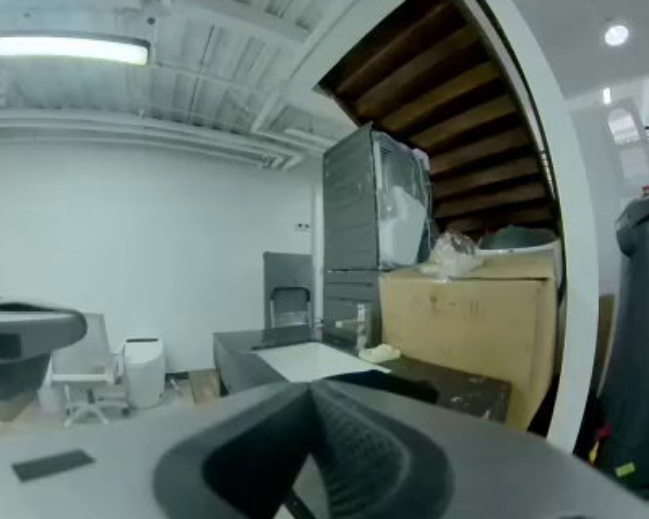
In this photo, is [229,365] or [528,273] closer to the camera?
[528,273]

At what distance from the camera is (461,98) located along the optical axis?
4.976 ft

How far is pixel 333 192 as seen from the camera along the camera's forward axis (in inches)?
61.69

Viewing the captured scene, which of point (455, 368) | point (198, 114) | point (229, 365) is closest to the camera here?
point (455, 368)

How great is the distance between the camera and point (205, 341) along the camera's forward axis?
2362mm

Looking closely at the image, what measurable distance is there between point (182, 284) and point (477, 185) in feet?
10.049

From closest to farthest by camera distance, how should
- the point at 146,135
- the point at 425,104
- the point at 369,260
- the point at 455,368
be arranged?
the point at 455,368 < the point at 369,260 < the point at 425,104 < the point at 146,135

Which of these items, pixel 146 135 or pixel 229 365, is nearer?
pixel 229 365

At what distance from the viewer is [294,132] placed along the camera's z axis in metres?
2.411

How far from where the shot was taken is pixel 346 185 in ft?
4.806

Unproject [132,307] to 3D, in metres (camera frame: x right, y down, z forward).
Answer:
(-1.873, 0.475, 1.968)

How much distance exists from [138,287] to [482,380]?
2689 millimetres

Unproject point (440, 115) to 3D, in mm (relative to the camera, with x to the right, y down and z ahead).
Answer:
(964, -1170, 1753)

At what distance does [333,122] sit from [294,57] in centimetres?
105.1

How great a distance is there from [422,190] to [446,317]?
3.562 ft

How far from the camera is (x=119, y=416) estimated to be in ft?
4.227

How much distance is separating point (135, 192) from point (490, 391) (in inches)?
118.11

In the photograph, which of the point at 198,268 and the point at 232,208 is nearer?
the point at 198,268

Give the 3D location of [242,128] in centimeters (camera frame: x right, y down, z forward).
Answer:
(-93.3, -152.1, 253.8)

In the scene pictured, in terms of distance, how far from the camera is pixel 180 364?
7.146 ft

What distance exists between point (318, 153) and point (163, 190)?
6.169ft

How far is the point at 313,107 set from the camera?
208.0 cm

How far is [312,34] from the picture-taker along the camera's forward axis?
4.287ft
